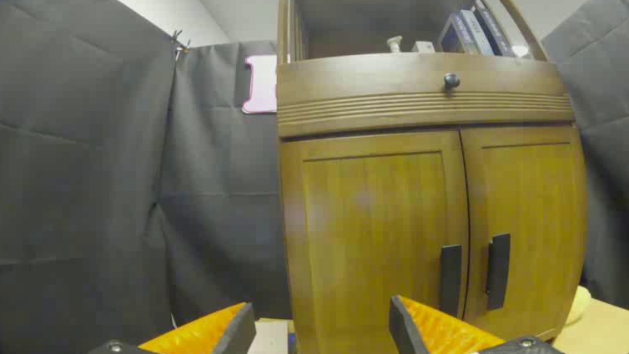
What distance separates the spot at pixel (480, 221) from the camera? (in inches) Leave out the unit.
9.1
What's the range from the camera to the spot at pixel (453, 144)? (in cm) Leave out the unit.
23.4
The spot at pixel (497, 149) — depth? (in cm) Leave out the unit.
22.9
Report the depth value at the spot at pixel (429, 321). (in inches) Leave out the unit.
3.6
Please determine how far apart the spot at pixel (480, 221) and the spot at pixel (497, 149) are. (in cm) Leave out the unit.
8.6
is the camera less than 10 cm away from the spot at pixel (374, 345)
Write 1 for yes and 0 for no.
0
